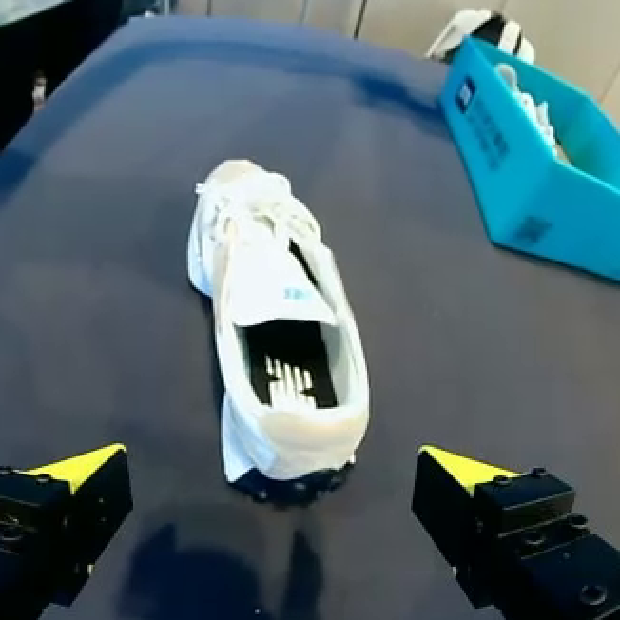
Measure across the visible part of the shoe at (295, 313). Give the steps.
Real size ≈ 8.3 cm
Endpoints: (216, 328), (347, 304)
Size in the image = √((347 - 216)² + (328 - 304)²) = 133 px
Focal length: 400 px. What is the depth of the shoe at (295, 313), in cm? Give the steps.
Distance = focal length × real size / size in the image = 400 × 8.3 / 133 = 25.0 cm
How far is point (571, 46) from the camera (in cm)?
129.0
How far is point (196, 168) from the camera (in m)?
0.431
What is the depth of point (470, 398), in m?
0.323
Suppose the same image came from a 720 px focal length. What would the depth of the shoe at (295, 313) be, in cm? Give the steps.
Distance = focal length × real size / size in the image = 720 × 8.3 / 133 = 44.9 cm
